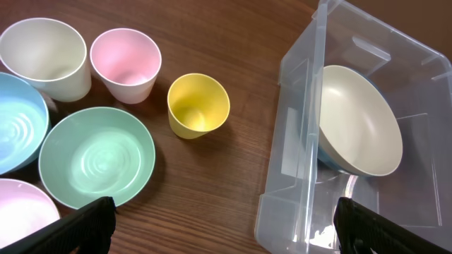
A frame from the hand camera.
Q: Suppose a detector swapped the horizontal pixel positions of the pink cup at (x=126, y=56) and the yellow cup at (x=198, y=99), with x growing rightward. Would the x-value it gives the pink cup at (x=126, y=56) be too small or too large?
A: too large
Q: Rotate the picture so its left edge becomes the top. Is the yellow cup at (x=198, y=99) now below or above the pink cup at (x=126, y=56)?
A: below
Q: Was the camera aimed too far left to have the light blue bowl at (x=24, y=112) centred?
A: no
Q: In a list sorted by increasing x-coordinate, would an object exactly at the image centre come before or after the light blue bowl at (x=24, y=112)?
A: after
